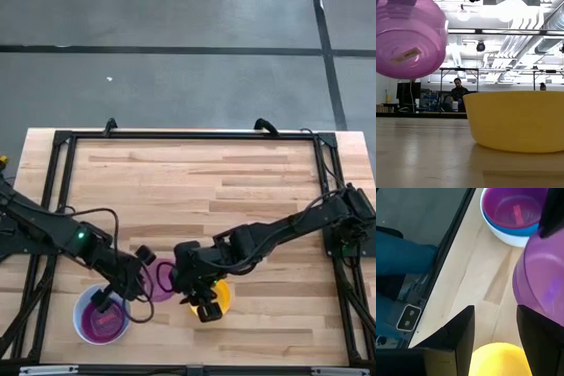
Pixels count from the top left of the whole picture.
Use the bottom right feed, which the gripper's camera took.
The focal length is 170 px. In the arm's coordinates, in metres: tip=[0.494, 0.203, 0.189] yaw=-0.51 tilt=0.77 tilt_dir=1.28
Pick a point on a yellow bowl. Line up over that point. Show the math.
Yellow bowl: pixel (500, 360)
Spot straight below the gripper: (512, 336)
Gap right in the picture ≈ -0.022 m
Gap up in the picture ≈ -0.037 m
Picture right, in the arm's axes = (cos(yaw), sin(yaw)) = (cos(-0.51), sin(-0.51)) = (0.873, -0.488)
Picture up, in the arm's axes = (-sin(yaw), cos(yaw)) = (0.488, 0.873)
Move = gap right × picture right + gap up × picture up = -0.022 × (0.873, -0.488) + (-0.037) × (0.488, 0.873) = (-0.037, -0.022) m
Goal = tip + move = (0.494, 0.203) + (-0.037, -0.022) = (0.457, 0.181) m
Length of the move = √((-0.037)² + (-0.022)²) = 0.043 m
Lined up to begin with (within 0.02 m)? 0.043 ≥ 0.02, so no
